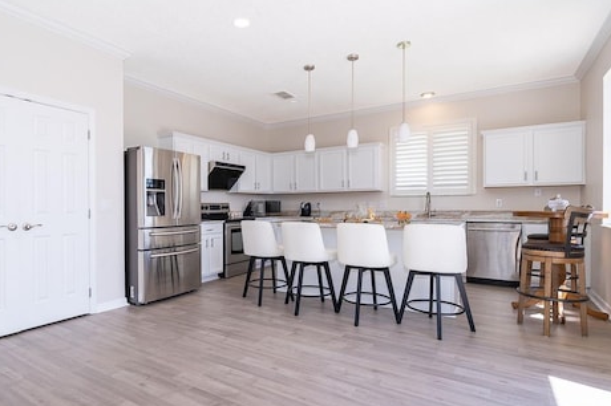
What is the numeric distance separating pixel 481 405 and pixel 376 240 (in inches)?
61.9

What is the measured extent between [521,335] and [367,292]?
1344mm

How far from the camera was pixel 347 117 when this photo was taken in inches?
279

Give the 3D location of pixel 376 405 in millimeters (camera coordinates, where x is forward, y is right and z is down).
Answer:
(2103, 380, 1118)

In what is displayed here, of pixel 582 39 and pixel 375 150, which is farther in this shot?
pixel 375 150

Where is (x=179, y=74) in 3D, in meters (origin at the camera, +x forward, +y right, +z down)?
(4.82, -1.65, -1.67)

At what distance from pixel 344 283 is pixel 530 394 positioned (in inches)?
70.6

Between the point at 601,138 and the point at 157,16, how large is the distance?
4.69 metres

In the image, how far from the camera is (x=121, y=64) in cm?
401

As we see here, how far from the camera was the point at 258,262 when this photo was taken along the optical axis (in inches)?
270

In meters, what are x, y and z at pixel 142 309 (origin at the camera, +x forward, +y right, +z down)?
(3.84, -1.75, 1.15)

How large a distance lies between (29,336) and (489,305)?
4.55m

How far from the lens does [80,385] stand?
85.2 inches

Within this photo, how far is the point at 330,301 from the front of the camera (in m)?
4.35

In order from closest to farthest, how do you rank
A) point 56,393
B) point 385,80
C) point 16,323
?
point 56,393 < point 16,323 < point 385,80

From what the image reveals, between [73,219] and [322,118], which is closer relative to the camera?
[73,219]

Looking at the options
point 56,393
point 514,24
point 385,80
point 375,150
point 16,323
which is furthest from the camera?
point 375,150

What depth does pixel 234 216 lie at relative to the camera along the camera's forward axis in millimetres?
6470

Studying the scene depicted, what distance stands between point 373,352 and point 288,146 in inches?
213

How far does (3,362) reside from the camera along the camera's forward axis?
243 cm

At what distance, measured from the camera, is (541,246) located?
3495 mm

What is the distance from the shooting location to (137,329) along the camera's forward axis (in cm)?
321

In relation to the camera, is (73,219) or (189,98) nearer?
(73,219)
